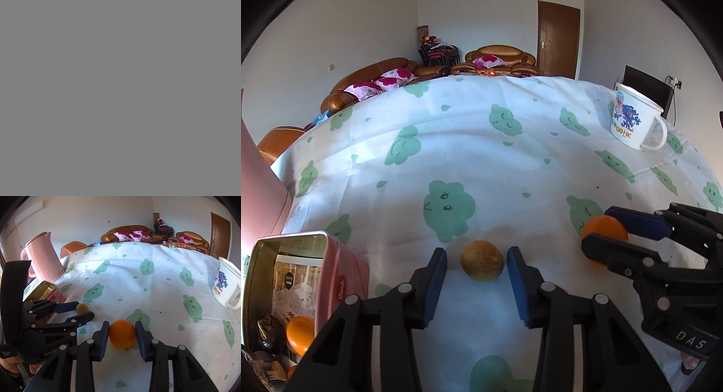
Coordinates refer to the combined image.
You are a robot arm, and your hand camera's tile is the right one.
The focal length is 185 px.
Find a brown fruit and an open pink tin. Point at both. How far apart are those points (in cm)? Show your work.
Brown fruit: pixel (481, 264), depth ~ 10.3 cm
Open pink tin: pixel (342, 282), depth ~ 8.4 cm
Offset in the image plane ~ 8.7 cm
Depth offset = 10.3 - 8.4 = 1.9 cm
Total distance = sqrt(offset in the image plane**2 + depth offset**2) = sqrt(8.7**2 + 1.9**2) = 8.9 cm
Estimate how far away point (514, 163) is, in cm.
18.8
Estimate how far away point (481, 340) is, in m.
0.090
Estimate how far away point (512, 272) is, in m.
0.102
